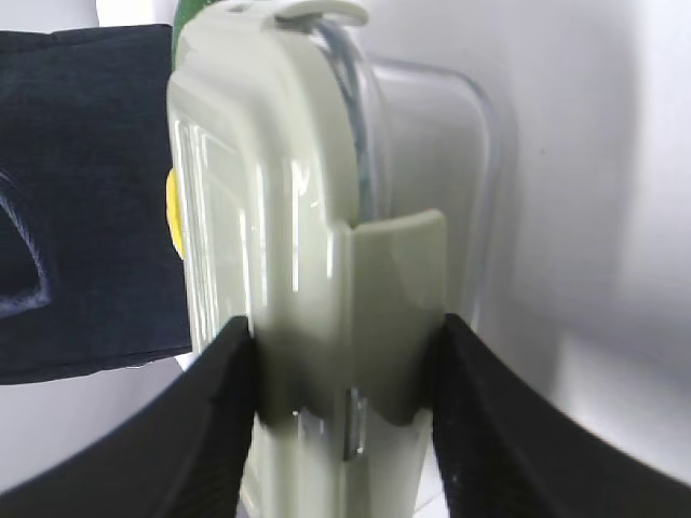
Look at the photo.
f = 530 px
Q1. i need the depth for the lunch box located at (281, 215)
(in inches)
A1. Approx. 3.8 in.

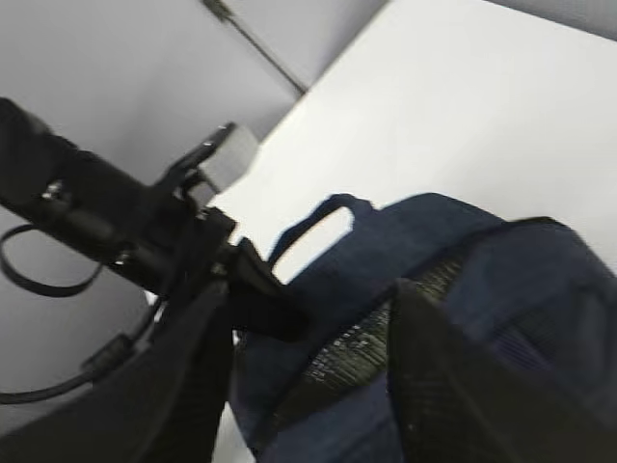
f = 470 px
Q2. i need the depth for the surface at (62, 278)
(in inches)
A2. Approx. 32.4 in.

